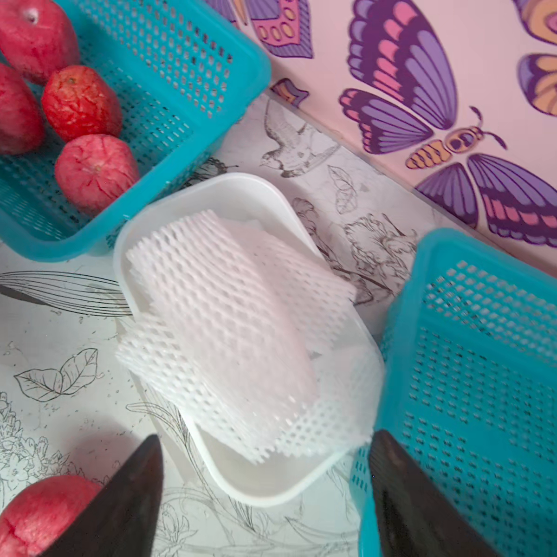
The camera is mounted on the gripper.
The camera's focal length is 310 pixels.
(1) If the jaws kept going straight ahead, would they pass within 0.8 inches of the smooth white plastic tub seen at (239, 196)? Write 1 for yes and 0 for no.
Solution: 0
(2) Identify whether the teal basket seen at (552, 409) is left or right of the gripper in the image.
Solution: right
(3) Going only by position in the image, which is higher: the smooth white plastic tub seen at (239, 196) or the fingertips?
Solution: the smooth white plastic tub seen at (239, 196)
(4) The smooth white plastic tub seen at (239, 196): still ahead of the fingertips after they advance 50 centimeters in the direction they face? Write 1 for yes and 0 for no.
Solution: 0
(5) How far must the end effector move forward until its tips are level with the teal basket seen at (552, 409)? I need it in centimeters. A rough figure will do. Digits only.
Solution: 20
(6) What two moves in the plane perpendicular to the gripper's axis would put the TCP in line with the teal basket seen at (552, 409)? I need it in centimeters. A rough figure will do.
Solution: right: 32 / down: 20
